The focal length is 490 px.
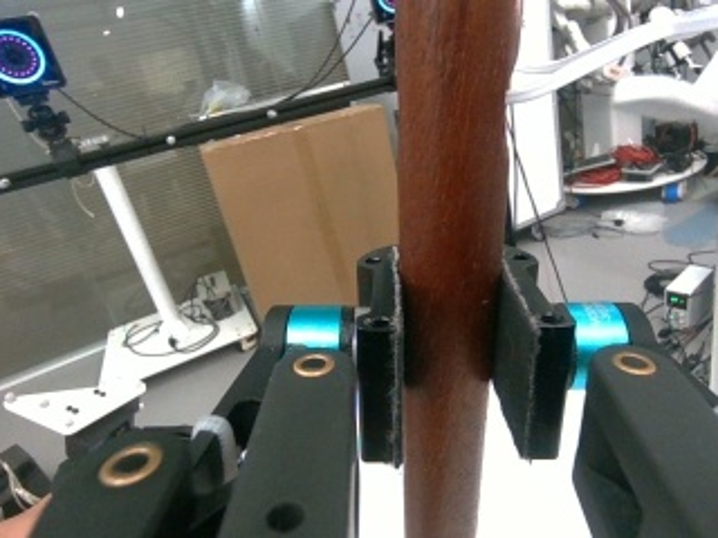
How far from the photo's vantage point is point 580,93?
2.886m

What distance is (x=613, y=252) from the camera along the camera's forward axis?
2.302 metres

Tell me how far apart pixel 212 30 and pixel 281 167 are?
1.082 metres

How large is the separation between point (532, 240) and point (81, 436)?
8.313 ft

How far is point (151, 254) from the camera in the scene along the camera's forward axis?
2312 mm

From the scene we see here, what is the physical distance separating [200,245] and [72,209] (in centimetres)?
63.6

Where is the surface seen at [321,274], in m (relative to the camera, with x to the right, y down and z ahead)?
(-0.164, 0.026, 2.246)

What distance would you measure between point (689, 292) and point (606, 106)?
5.479 ft

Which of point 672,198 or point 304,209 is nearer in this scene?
point 304,209

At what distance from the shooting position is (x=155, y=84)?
8.355ft

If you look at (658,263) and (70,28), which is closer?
(658,263)

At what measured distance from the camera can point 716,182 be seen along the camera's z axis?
108.00 inches

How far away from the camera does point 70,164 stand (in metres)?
1.110

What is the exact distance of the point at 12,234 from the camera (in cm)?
246.2

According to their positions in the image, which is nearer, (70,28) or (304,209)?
(304,209)

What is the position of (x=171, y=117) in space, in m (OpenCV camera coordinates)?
(-0.974, -0.793, 2.614)

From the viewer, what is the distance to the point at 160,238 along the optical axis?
2.743 meters

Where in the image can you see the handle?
(454, 225)
